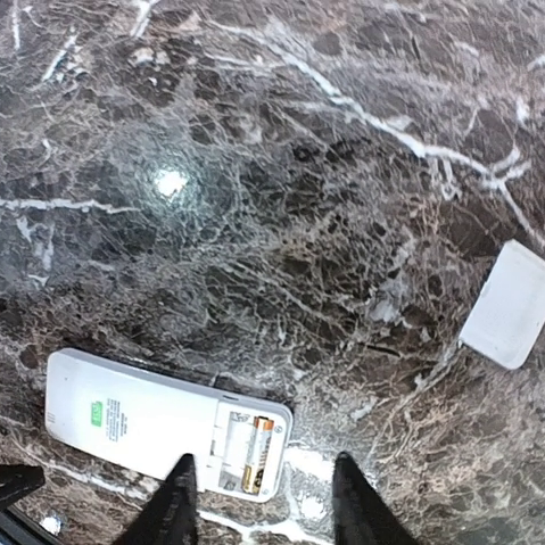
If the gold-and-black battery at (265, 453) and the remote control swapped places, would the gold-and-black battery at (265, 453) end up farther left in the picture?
Yes

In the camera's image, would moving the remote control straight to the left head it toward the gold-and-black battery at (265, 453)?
No

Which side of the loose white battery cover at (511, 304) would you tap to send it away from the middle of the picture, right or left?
Left

